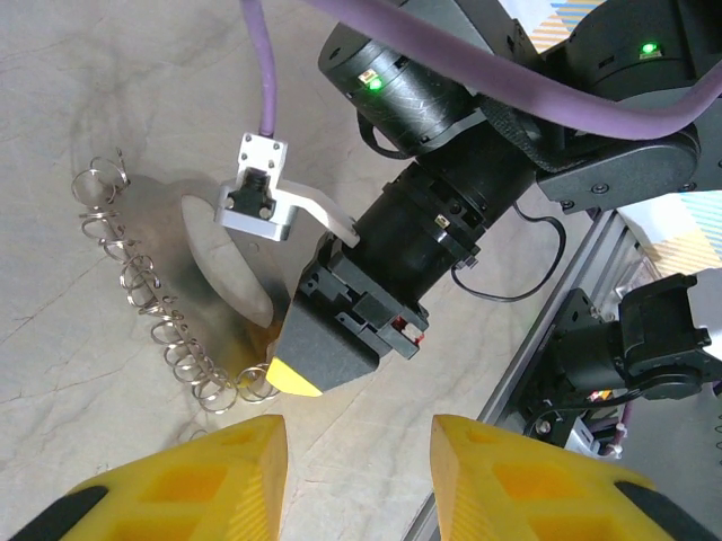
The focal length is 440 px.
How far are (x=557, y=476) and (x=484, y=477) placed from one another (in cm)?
1.3

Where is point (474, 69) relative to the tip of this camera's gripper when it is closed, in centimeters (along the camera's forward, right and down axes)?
(0.5, 2.6, -8.0)

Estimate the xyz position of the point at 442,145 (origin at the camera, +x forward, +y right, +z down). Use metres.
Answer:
(0.210, 0.042, -0.060)

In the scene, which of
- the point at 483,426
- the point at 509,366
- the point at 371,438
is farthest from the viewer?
the point at 509,366

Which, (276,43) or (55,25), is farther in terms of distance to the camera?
(276,43)

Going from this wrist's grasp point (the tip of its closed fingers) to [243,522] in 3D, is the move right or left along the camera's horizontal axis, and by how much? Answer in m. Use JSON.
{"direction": "left", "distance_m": 0.016}

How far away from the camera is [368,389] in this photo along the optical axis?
0.324 meters

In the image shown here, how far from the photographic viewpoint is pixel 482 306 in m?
0.422

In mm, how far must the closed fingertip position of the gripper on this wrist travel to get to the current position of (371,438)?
234

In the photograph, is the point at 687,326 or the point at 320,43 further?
the point at 320,43

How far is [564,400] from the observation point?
1.370ft

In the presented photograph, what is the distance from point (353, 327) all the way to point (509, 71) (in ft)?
0.486

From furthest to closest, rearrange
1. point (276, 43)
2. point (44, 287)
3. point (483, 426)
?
point (276, 43), point (44, 287), point (483, 426)

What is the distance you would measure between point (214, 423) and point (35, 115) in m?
0.211

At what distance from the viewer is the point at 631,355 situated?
14.23 inches

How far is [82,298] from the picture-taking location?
243 mm

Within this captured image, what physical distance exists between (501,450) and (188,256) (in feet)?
0.821

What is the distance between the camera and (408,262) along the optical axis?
0.216m

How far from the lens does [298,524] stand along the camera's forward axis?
0.874ft

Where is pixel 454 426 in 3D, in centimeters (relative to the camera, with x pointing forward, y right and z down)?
(8.2, 1.8, 2.9)

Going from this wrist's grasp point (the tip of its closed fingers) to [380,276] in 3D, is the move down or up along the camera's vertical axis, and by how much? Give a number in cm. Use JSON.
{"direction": "up", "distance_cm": 3.3}

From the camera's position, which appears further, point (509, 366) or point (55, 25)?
point (509, 366)

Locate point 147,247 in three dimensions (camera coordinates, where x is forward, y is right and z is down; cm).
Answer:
(27.1, -12.7, -1.5)

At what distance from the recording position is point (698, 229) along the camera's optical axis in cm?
60.4

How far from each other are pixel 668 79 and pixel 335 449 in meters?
0.264

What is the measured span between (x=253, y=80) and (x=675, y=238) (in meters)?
0.613

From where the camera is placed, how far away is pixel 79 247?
9.86 inches
